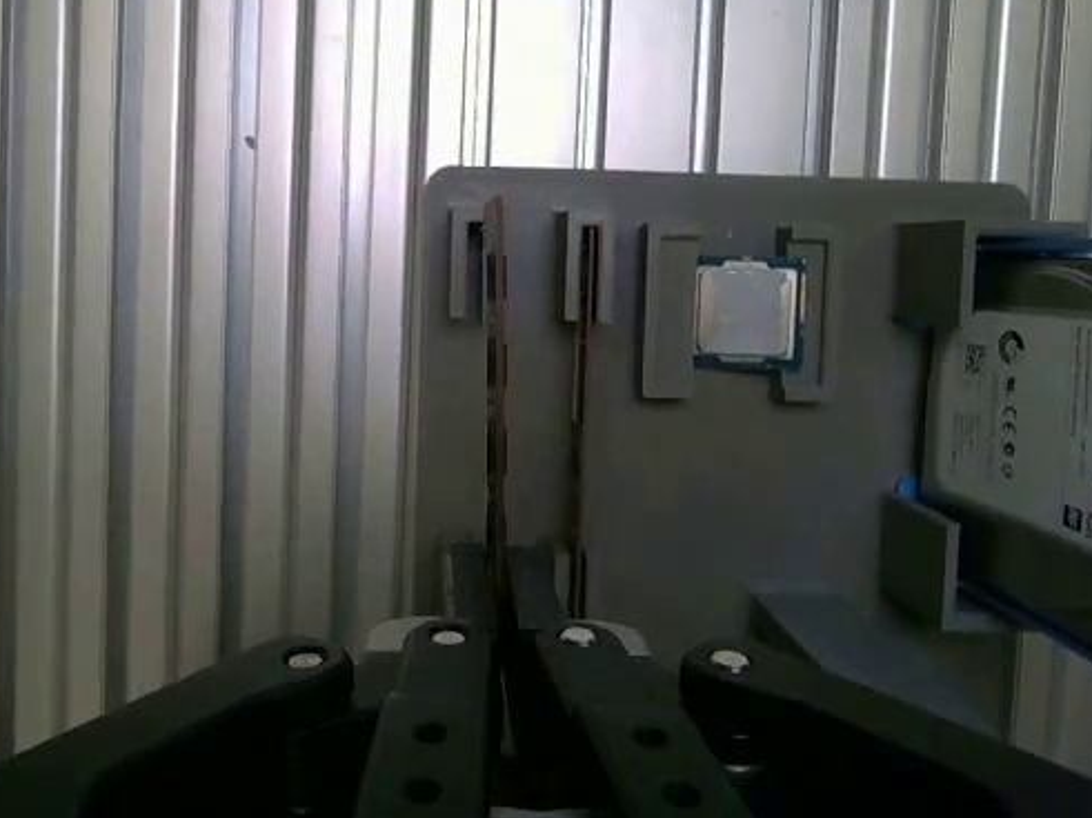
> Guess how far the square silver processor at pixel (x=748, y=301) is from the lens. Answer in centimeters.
About 28.6cm.
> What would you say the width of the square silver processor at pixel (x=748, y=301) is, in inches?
Around 1.2in, I'd say.
